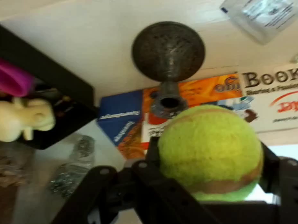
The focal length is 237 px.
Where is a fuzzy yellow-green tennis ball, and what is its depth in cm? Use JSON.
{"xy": [211, 149], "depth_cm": 12.7}
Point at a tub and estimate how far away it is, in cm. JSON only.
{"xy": [46, 70], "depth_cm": 29.0}
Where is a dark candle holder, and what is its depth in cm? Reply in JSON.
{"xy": [169, 58], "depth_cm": 28.2}
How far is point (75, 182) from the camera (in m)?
0.518
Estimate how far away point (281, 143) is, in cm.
24.9
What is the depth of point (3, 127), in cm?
34.2
